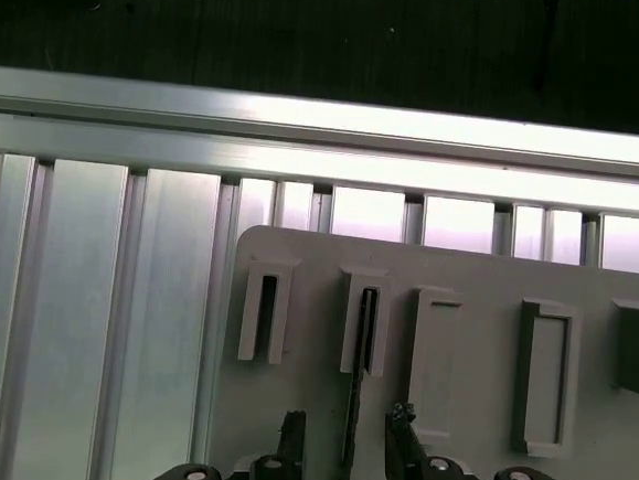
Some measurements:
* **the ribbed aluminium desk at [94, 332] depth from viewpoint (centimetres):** 17.7
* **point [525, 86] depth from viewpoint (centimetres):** 101.9
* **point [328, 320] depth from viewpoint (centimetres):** 17.6
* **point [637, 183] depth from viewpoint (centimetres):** 19.5
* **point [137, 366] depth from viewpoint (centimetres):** 17.7
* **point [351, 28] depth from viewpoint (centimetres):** 99.8
